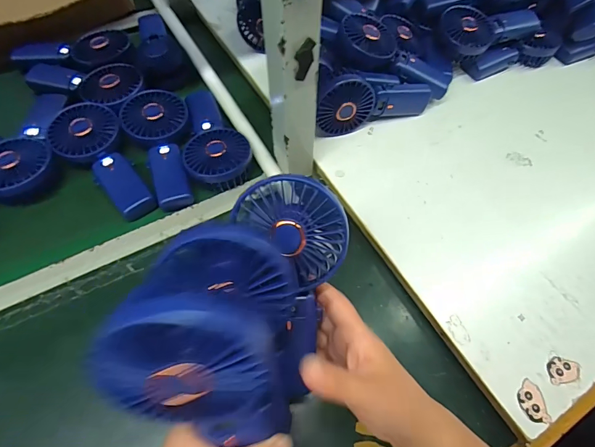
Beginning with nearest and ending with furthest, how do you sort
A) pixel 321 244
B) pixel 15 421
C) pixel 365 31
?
pixel 321 244 < pixel 15 421 < pixel 365 31

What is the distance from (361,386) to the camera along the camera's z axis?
247mm

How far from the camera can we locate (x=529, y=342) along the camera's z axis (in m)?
0.374

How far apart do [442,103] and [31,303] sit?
0.597m

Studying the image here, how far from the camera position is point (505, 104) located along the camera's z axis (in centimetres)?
56.3

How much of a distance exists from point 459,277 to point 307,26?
1.020ft

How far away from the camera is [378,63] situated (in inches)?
20.18

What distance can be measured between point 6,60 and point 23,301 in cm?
41.7

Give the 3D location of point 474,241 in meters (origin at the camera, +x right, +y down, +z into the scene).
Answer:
(0.219, 0.022, 0.428)

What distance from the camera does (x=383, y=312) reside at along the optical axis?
0.415 metres

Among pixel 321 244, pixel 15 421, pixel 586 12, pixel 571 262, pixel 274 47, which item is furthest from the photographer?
pixel 586 12

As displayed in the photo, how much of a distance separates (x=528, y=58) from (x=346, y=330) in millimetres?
585

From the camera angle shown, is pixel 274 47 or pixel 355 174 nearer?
pixel 274 47

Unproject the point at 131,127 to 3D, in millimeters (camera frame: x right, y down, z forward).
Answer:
(-221, -129, 506)

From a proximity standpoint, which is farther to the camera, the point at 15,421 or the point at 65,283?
the point at 65,283

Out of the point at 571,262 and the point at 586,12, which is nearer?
the point at 571,262

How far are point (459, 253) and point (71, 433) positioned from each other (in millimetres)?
446

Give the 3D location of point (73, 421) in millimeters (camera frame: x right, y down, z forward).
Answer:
(-215, 192, 370)

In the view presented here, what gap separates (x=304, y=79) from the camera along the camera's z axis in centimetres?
35.4

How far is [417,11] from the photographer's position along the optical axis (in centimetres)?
58.3

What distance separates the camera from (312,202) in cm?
26.0

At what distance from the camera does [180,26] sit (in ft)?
2.112

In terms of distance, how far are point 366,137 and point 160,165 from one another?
286 mm
